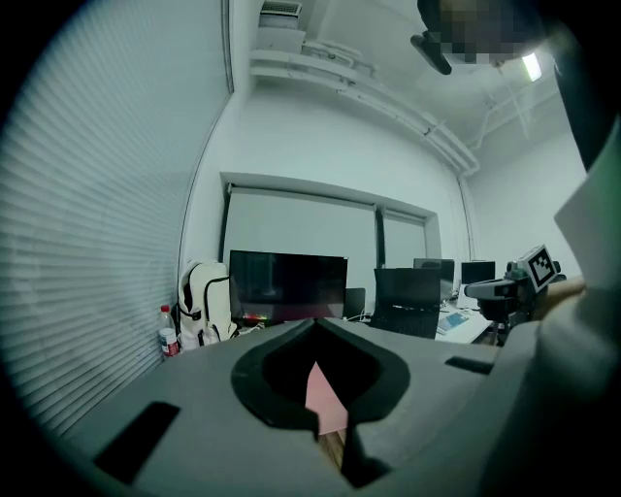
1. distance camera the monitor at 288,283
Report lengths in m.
0.723
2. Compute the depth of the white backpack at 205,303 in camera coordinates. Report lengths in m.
0.472
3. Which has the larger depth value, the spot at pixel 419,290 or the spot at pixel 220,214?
spot at pixel 220,214
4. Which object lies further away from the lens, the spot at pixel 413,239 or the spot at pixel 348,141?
spot at pixel 413,239
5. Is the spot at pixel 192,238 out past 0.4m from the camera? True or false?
True.
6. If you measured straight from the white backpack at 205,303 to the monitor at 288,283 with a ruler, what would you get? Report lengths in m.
0.388
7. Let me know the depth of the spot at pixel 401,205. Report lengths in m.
1.347
